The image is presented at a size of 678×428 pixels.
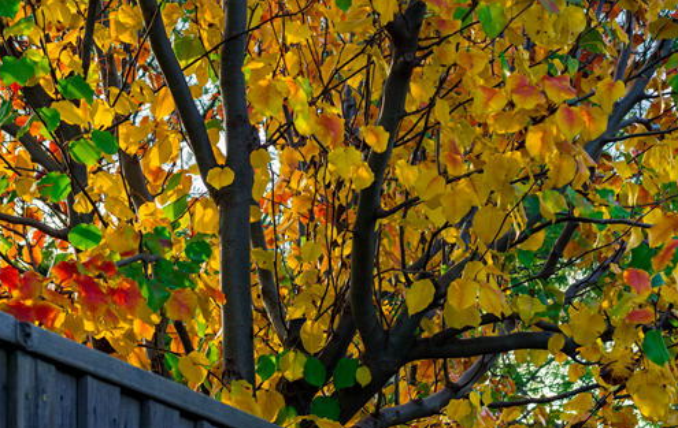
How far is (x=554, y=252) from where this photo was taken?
13.8ft

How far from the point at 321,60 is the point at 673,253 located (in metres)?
1.81

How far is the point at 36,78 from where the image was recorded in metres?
4.18

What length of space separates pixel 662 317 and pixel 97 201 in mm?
1989

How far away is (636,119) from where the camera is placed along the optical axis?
4920 mm

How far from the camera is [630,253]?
4034 millimetres

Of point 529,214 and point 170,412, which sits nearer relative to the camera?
point 170,412

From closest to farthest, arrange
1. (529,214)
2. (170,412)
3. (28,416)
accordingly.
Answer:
(28,416), (170,412), (529,214)

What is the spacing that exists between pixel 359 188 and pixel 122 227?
0.74m

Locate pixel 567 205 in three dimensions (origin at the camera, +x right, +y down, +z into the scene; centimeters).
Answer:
(78, -3, 408)

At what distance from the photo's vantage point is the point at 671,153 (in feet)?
14.2

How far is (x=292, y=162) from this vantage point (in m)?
4.10

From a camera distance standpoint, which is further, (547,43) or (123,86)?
(123,86)

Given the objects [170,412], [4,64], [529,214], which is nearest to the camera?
[170,412]

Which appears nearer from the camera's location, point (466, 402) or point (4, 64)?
point (4, 64)

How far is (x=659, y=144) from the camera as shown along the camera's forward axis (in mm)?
4401

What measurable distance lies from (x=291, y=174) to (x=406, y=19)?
4.11ft

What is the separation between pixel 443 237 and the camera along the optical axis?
4018 mm

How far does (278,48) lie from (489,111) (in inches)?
54.1

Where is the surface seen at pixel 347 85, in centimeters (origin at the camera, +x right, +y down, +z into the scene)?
(3, -52, 472)

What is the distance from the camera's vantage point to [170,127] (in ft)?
14.7

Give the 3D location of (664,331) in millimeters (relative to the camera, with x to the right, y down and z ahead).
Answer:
(1126, 404, 4164)

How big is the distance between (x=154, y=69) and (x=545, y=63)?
1863mm
